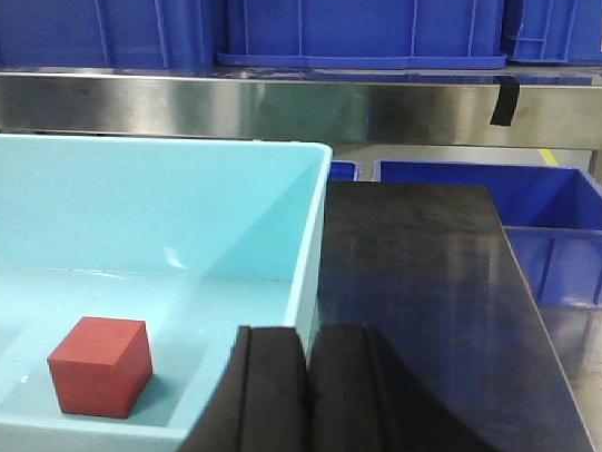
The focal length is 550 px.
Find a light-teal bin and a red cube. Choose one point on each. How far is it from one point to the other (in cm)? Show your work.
Light-teal bin: at (306, 266), depth: about 23.3 cm
Red cube: at (100, 366), depth: about 25.1 cm
Difference in the image plane: about 10.4 cm
Depth difference = 25.1 - 23.3 = 1.8 cm
Straight-line distance = sqrt(difference in the image plane^2 + depth difference^2) = sqrt(10.4^2 + 1.8^2) = 10.6 cm
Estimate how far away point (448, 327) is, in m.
0.34
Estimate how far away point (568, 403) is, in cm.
28.6
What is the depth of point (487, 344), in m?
0.33
